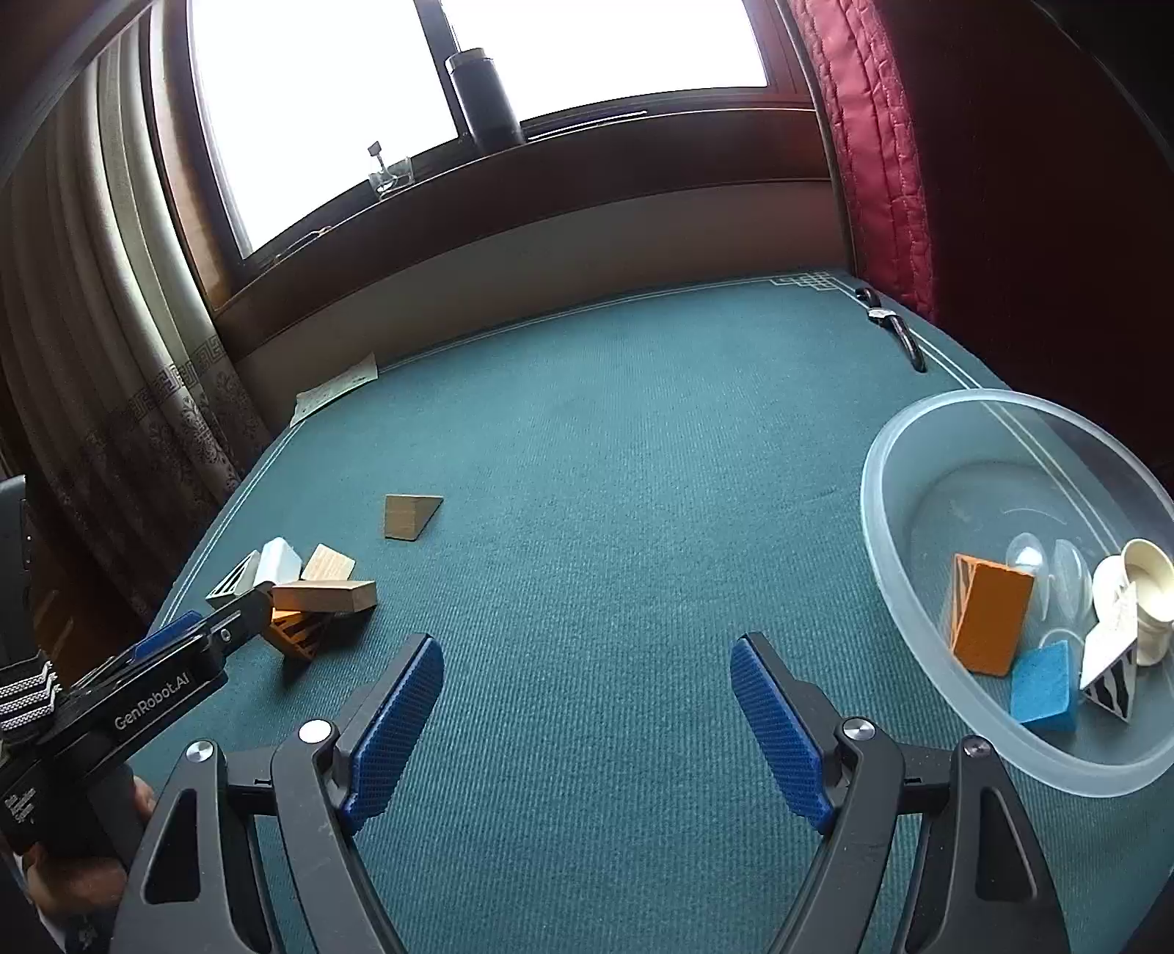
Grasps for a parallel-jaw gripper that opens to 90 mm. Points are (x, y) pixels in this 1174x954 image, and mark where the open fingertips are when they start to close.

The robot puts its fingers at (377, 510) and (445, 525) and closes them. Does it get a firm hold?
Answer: Yes

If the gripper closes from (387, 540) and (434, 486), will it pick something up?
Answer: No

